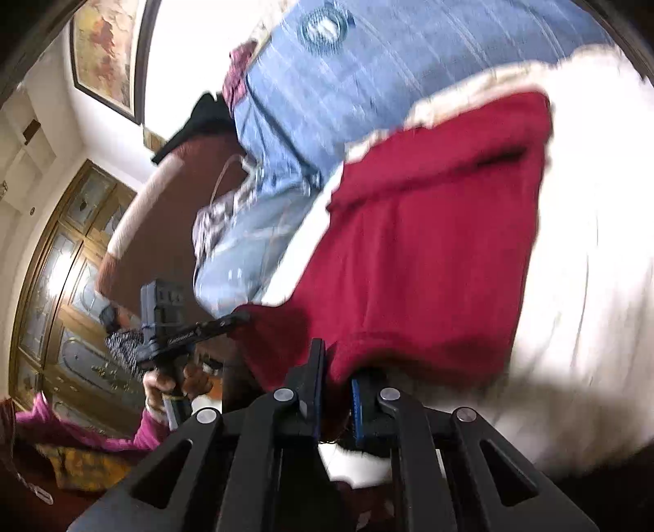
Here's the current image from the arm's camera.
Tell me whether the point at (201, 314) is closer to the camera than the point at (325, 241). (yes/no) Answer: No.
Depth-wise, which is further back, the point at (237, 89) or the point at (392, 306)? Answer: point at (237, 89)
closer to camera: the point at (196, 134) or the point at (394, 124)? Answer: point at (394, 124)
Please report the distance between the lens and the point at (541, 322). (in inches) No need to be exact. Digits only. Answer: 5
